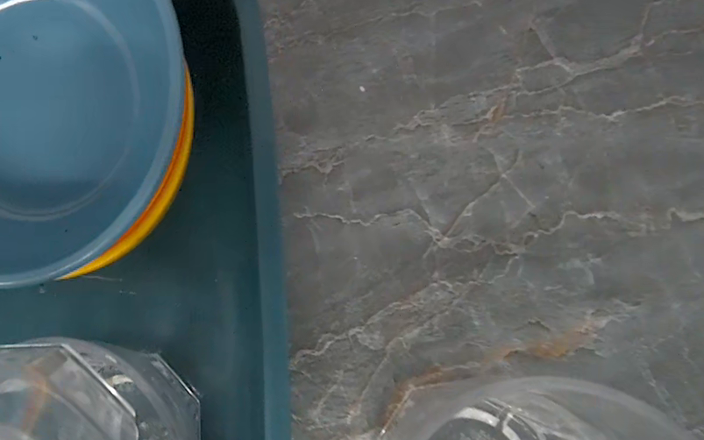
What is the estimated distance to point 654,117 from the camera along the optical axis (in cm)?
28.2

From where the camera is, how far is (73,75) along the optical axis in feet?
0.636

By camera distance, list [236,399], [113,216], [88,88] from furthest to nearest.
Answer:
1. [236,399]
2. [88,88]
3. [113,216]

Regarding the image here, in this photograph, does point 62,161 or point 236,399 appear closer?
point 62,161

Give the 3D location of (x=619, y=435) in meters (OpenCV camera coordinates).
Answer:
(0.091, 0.075, 0.265)

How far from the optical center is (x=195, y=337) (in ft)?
0.811

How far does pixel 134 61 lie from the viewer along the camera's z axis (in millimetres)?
187

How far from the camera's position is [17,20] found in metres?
0.188

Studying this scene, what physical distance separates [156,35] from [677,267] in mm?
211

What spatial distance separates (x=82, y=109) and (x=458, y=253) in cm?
16.0

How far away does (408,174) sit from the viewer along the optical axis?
271 millimetres

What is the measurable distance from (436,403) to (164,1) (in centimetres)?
18.0

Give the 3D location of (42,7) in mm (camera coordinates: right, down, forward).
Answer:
(-107, -72, 188)

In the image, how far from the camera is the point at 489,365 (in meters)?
0.264

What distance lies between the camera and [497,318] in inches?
10.48

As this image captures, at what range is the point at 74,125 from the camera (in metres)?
0.194

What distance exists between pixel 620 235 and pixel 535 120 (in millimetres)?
51

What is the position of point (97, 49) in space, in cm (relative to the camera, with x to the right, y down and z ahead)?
(-8.7, -5.7, 19.1)

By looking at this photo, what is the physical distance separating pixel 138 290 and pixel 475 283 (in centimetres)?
13.8

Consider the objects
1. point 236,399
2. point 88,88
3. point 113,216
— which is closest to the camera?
point 113,216

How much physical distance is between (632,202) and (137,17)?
0.201 meters

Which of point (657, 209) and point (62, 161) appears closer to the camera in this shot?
point (62, 161)

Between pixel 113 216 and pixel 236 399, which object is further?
pixel 236 399
